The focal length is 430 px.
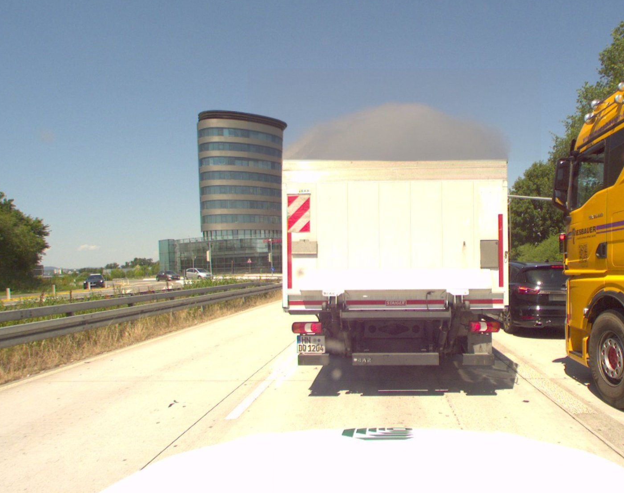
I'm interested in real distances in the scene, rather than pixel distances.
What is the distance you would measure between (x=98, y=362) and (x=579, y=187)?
7.88 metres

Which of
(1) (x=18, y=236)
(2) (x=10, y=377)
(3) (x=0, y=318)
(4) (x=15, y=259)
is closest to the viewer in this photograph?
(2) (x=10, y=377)

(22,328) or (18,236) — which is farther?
(18,236)

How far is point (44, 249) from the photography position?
6647cm

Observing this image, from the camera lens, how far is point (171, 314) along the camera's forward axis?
1282cm

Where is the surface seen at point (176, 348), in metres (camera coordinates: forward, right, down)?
(8.69, -2.53, 1.96)

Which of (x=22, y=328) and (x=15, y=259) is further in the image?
(x=15, y=259)

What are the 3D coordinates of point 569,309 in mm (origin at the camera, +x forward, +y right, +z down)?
(5322, 3469, 829)

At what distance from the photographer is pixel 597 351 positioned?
450 cm

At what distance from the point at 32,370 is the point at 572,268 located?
7.97 m

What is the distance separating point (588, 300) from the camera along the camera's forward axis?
479cm

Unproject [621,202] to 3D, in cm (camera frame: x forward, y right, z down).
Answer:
(413, 325, -46)

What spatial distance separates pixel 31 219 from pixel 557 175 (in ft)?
255

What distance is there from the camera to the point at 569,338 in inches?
212

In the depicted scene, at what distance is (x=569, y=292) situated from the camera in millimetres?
5310

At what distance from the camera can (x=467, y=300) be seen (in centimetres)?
467

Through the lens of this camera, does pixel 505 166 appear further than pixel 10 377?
No

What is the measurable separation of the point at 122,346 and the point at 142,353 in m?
1.07

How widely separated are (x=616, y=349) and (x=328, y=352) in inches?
128

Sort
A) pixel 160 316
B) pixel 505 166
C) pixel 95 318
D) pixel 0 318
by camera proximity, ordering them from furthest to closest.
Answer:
1. pixel 160 316
2. pixel 95 318
3. pixel 0 318
4. pixel 505 166

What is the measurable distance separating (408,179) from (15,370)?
6.55m

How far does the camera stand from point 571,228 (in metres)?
5.28

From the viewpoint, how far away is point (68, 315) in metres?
10.0
